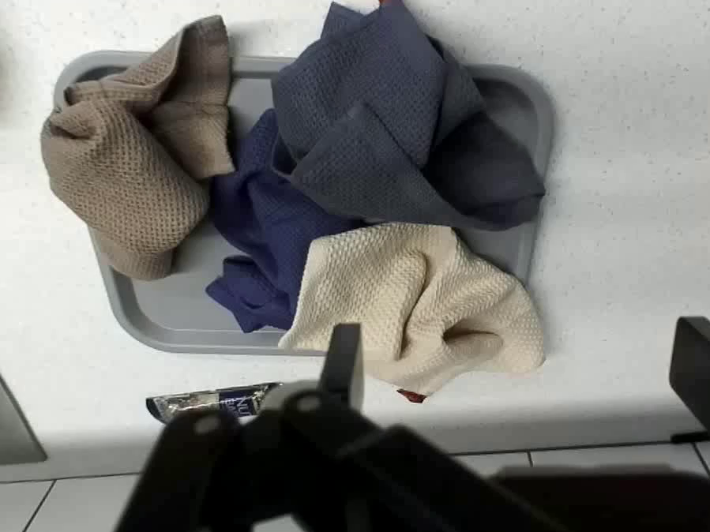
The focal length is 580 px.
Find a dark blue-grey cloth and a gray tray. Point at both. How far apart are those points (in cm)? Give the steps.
Dark blue-grey cloth: at (395, 152), depth ~ 41.9 cm
Gray tray: at (167, 312), depth ~ 60.1 cm
Gap across the image ~ 27.3 cm
Depth gap = 60.1 - 41.9 = 18.2 cm
Straight-line distance = sqrt(gap across the image**2 + depth gap**2) = sqrt(27.3**2 + 18.2**2) = 32.8 cm
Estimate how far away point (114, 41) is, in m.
0.46
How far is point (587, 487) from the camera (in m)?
0.09
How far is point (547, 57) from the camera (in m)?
0.47
